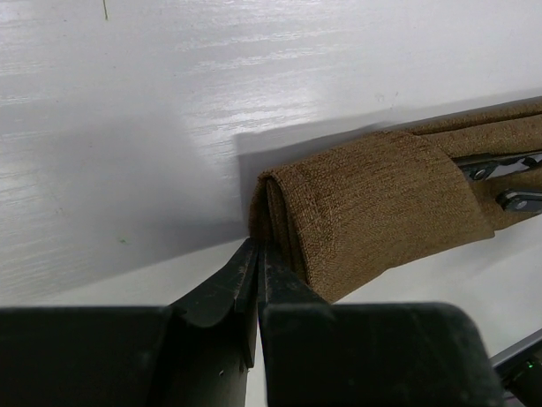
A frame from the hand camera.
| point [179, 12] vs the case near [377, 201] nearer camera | point [179, 12] |
